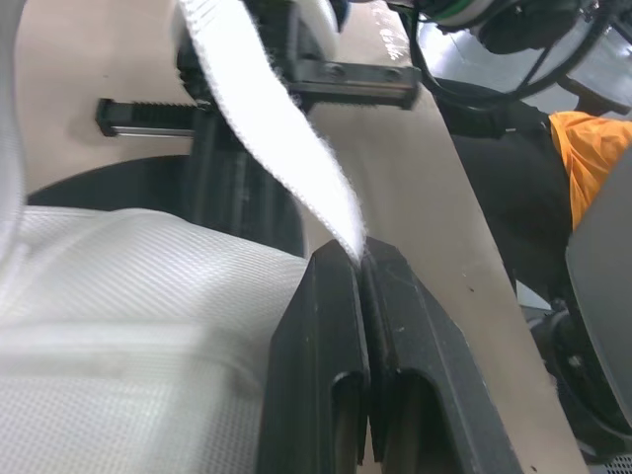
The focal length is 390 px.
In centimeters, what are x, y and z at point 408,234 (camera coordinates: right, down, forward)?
(4.8, 0.0, 21.1)

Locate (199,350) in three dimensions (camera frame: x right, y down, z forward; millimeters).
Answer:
(-25, 24, 80)

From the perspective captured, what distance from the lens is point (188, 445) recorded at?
0.07m

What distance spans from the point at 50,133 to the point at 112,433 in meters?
0.16

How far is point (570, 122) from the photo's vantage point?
0.86 m

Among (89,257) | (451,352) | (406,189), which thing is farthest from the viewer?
(406,189)

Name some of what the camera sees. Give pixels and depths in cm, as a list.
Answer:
- white strap (277,118): 7.2 cm

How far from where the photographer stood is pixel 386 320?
0.06 metres

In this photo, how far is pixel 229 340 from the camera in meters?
0.08

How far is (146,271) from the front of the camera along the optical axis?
92 millimetres

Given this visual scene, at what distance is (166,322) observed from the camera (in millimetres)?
85

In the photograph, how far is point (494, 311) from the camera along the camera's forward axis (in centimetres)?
20.0

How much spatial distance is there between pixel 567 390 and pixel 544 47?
0.22m

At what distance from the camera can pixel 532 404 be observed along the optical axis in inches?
6.86

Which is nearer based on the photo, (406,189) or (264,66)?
(264,66)

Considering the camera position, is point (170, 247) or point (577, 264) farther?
point (577, 264)

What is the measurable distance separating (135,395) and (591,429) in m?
0.29

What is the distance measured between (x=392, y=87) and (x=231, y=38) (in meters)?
0.09
